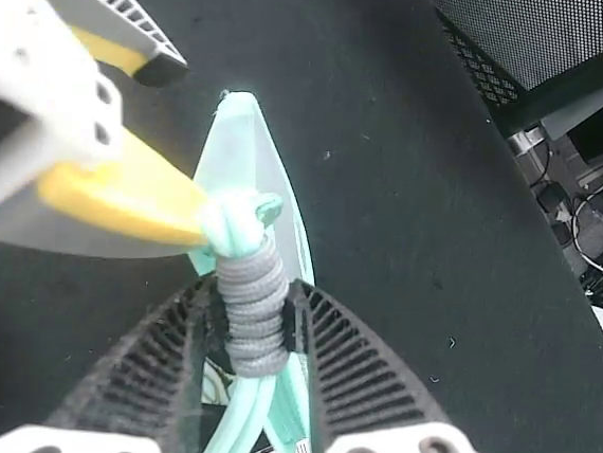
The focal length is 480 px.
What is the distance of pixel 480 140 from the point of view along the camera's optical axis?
475 millimetres

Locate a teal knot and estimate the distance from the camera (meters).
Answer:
(236, 211), 0.119 meters

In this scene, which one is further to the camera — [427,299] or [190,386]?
[427,299]

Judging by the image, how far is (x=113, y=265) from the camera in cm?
31.8

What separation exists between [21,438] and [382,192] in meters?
0.365

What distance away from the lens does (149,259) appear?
0.327 m

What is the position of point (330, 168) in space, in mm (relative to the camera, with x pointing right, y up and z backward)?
(24, 48, -403)

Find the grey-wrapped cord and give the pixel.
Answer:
(249,253)

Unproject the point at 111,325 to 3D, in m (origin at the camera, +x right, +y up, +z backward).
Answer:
(-0.123, -0.064, -0.308)

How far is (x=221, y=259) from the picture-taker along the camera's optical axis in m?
0.123

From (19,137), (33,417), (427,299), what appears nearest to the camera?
(19,137)

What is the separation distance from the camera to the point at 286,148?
0.391m

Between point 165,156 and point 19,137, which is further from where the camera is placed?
point 165,156

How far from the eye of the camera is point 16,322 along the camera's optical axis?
11.36 inches

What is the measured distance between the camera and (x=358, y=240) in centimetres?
39.4

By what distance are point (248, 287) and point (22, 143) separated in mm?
64

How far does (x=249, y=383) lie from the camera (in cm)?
13.2

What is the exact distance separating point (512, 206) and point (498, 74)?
0.642ft

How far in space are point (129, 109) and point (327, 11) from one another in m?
0.212
